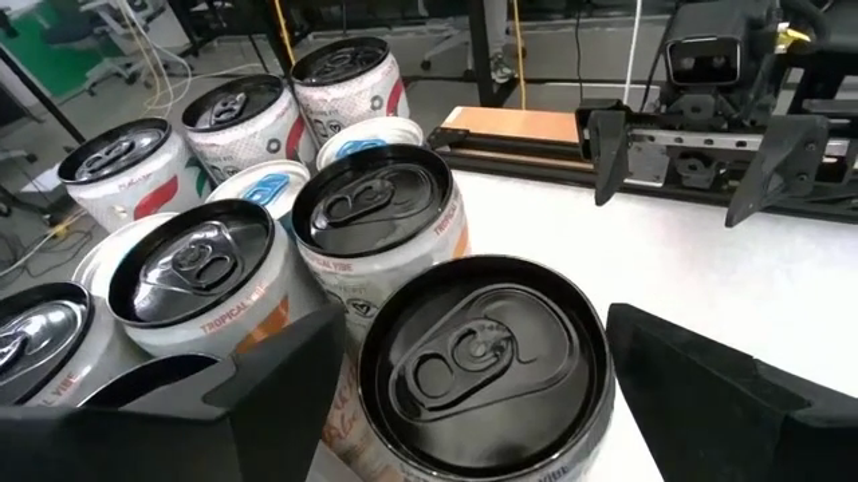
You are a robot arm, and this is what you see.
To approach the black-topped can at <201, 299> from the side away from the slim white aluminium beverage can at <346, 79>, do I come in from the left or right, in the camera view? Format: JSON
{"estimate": "left"}
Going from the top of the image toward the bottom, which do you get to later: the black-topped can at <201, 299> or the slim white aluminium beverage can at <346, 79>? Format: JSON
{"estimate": "the black-topped can"}
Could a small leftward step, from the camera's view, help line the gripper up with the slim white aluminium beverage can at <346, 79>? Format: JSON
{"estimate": "yes"}
